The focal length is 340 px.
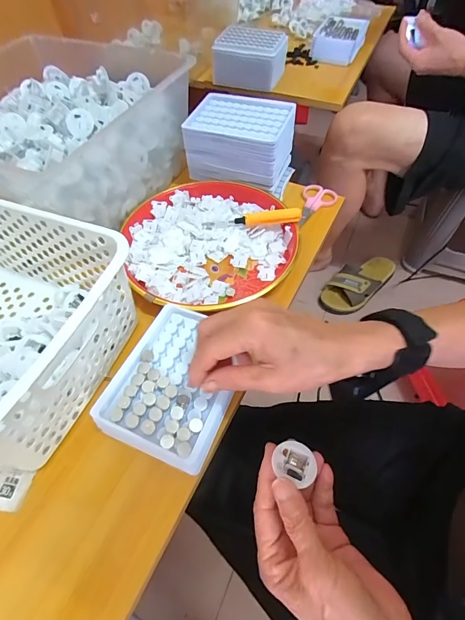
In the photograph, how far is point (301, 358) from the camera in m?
0.241

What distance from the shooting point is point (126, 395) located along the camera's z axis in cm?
29.4

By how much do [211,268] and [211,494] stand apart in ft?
1.027

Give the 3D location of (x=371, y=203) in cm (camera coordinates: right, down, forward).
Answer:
(46.3, -35.5, 114.9)

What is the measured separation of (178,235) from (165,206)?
0.065m

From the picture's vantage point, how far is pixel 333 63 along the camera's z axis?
761 millimetres

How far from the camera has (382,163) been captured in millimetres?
719

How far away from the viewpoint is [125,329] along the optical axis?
354mm

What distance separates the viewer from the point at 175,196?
47.9 cm

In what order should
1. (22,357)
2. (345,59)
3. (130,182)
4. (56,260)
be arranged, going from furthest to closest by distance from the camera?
(345,59) > (130,182) > (56,260) > (22,357)

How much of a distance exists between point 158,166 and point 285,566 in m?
0.474

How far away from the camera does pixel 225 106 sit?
0.481 meters

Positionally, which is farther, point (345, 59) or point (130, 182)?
point (345, 59)

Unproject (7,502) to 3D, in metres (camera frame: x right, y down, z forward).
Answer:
(-0.187, 0.160, 0.286)

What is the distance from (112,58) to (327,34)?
488 mm

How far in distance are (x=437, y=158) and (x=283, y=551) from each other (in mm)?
771

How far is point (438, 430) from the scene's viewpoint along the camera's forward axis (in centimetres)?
40.4

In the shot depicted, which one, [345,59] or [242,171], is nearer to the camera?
[242,171]

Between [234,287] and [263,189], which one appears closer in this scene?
[234,287]

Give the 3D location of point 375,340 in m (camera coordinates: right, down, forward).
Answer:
(0.106, 0.022, 0.255)

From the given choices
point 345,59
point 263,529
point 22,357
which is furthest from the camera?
point 345,59

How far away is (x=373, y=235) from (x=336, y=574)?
110.1 centimetres

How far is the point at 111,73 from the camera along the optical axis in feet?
1.698
